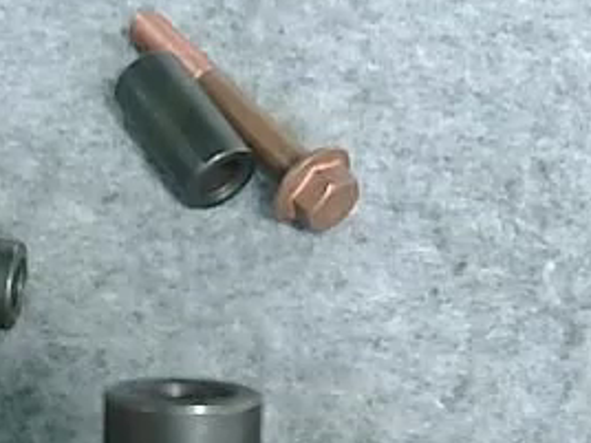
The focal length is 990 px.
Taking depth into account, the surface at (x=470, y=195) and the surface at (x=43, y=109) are 10.0 cm apart.
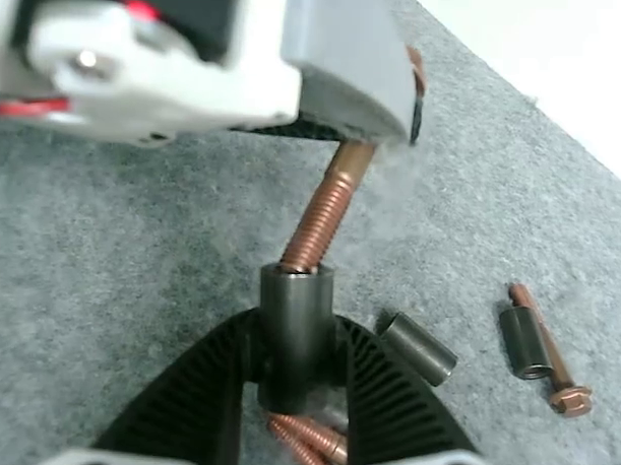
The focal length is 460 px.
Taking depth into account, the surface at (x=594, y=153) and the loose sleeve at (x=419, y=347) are 31.3 cm apart.
